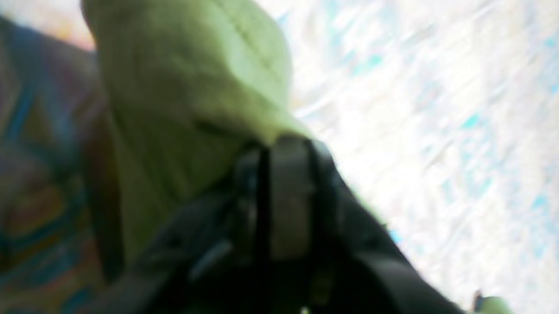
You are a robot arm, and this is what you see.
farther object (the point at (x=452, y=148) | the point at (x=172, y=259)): point at (x=452, y=148)
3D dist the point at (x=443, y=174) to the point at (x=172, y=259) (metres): 0.398
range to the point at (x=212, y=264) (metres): 0.087
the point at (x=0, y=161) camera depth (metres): 0.168
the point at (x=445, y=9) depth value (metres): 0.461
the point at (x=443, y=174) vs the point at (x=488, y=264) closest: point at (x=443, y=174)
